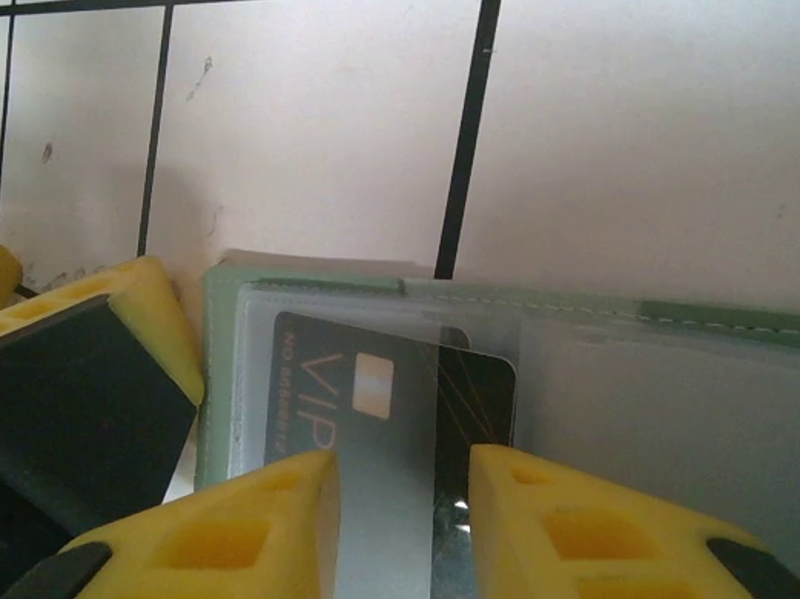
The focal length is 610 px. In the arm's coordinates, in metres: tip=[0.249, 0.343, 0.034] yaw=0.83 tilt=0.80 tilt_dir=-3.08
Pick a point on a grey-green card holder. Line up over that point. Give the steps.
Grey-green card holder: at (697, 390)
Where the gripper would land: (466, 453)
Error right in the image ≈ 0.038 m
Error up in the image ≈ 0.015 m
Image right, in the arm's axes = (cos(yaw), sin(yaw)) = (cos(0.83), sin(0.83)) = (0.675, 0.738)
Image up, in the arm's axes = (-sin(yaw), cos(yaw)) = (-0.738, 0.675)
Move = error right · image right + error up · image up = 0.038 · (0.675, 0.738) + 0.015 · (-0.738, 0.675) = (0.015, 0.038) m
Target = tip + move = (0.249, 0.343) + (0.015, 0.038) = (0.264, 0.381) m
Length of the move = √(0.015² + 0.038²) = 0.041 m
Lined up to begin with (within 0.02 m)? 0.041 ≥ 0.02, so no
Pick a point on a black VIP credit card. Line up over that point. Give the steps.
Black VIP credit card: at (361, 380)
Where the gripper would land: (466, 453)
Error right in the image ≈ -0.023 m
Error up in the image ≈ 0.012 m
Image right, in the arm's axes = (cos(yaw), sin(yaw)) = (cos(0.83), sin(0.83)) = (0.675, 0.738)
Image up, in the arm's axes = (-sin(yaw), cos(yaw)) = (-0.738, 0.675)
Move = error right · image right + error up · image up = -0.023 · (0.675, 0.738) + 0.012 · (-0.738, 0.675) = (-0.024, -0.009) m
Target = tip + move = (0.249, 0.343) + (-0.024, -0.009) = (0.225, 0.334) m
Length of the move = √((-0.024)² + (-0.009)²) = 0.026 m
Lined up to begin with (within 0.02 m)? 0.026 ≥ 0.02, so no
